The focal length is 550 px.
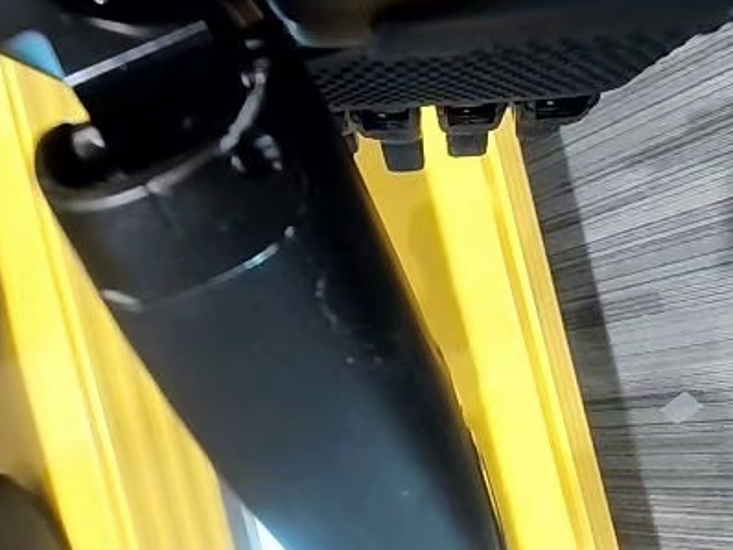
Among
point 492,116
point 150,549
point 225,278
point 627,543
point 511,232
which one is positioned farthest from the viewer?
point 627,543

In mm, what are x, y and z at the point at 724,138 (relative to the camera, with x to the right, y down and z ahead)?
(394, -150, 585)

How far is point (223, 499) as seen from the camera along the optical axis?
31.3cm

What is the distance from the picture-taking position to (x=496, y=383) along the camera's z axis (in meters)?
0.585

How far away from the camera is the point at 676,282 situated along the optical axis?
0.635 meters

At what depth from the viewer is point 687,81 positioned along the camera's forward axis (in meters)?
0.607

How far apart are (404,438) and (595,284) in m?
0.705

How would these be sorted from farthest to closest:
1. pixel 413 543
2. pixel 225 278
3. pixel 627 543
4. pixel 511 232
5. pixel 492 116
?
1. pixel 627 543
2. pixel 511 232
3. pixel 492 116
4. pixel 413 543
5. pixel 225 278

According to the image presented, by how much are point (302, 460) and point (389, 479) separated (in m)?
0.012

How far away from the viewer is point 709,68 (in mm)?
590

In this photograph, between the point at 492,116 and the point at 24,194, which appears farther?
the point at 24,194

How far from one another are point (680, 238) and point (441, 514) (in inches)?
26.03

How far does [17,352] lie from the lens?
36.3 centimetres

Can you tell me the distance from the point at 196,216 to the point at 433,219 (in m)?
0.589

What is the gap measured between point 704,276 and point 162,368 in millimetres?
686

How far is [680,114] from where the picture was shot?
2.018ft

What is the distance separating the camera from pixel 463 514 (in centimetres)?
8.1

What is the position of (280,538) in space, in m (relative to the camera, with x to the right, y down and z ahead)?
(-0.012, 0.038, 0.079)

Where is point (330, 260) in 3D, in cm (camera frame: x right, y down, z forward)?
(-0.4, -0.2, 6.1)

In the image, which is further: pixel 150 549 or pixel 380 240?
pixel 150 549

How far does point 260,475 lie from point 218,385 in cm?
1.6

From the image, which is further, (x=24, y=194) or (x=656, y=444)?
(x=656, y=444)

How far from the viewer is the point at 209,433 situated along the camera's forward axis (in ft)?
0.231
